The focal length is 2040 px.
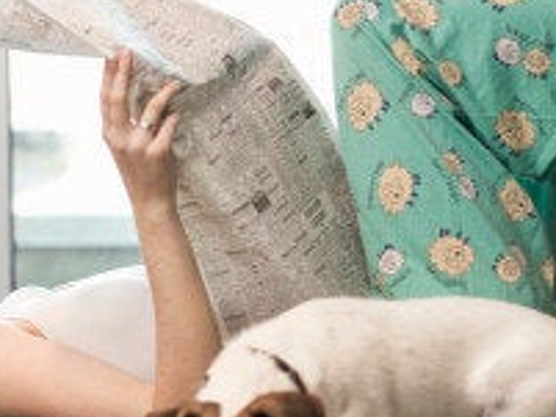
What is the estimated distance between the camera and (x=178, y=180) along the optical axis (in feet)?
7.44

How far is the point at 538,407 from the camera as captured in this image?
189cm

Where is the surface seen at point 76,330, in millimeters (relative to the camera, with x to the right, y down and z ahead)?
(-250, 151, 2545)

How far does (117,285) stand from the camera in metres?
2.63

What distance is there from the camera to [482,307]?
2.03 meters

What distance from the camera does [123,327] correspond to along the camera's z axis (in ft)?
8.43

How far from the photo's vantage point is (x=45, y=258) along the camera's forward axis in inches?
200

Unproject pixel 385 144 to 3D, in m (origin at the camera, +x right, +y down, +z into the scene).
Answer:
(0.12, -0.07, 2.32)

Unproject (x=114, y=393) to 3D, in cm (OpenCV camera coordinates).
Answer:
(-18, 20, 225)

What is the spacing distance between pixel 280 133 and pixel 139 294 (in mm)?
397

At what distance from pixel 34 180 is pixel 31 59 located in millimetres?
297

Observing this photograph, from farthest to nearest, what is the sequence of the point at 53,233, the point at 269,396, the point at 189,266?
1. the point at 53,233
2. the point at 189,266
3. the point at 269,396

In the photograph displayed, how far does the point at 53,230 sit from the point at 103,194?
15 centimetres

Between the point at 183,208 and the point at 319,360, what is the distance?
1.51 ft

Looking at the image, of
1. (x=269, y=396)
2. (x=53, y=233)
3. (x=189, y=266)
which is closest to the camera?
(x=269, y=396)

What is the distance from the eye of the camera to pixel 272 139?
2.31 meters

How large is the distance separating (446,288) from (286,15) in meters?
2.85

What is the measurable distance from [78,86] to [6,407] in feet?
9.18

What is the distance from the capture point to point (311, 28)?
198 inches

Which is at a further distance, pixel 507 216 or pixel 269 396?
pixel 507 216

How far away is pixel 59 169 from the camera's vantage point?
16.6ft

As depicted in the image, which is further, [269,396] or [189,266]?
[189,266]
